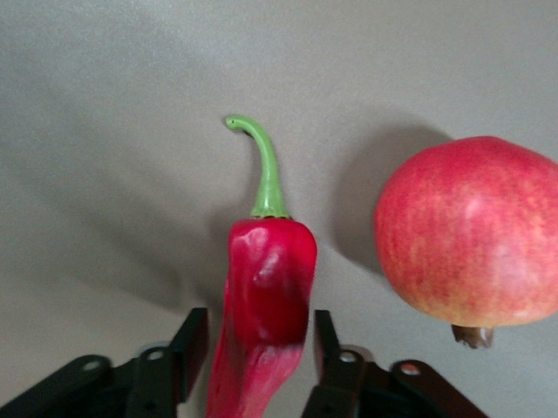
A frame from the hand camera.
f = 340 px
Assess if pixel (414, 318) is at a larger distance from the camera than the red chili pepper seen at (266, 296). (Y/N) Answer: Y.
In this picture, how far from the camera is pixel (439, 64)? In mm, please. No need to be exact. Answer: 160 mm.
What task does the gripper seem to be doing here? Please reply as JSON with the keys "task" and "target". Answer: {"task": "reaching to grasp an item from the surface", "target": "red pepper"}
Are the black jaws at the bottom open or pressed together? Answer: The black jaws are open, with a gap between them.
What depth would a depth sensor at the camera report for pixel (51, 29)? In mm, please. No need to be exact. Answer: 144 mm.
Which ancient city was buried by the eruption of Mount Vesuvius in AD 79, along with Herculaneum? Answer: Pompeii
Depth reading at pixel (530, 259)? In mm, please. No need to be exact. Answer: 110 mm.
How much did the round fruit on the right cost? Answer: I can't tell its price from the photo.
